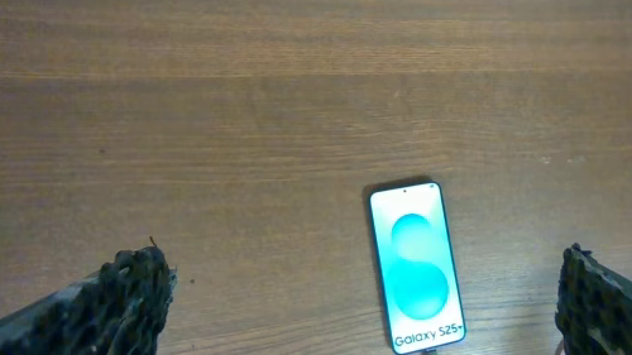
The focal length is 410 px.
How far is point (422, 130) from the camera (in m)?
0.437
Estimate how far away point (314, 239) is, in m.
0.400
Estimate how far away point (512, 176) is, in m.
0.448
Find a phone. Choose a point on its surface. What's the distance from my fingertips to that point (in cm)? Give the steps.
Where the fingertips would meet: at (368, 274), depth ≈ 9.5 cm
Phone: at (410, 221), depth ≈ 41.0 cm
Ahead = object depth - fingertip depth = 41.0 - 9.5 = 31.5 cm
Right of the fingertips ≈ 3.8 cm
Down from the fingertips ≈ 5.9 cm
Total distance = √(ahead² + right² + down²) = √(31.5² + 3.8² + 5.9²) = 32.3 cm
